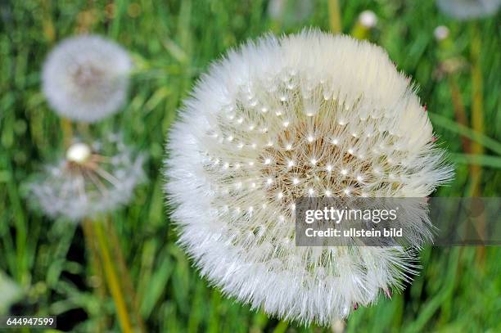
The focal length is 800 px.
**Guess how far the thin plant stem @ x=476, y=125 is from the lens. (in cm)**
36.3 centimetres.

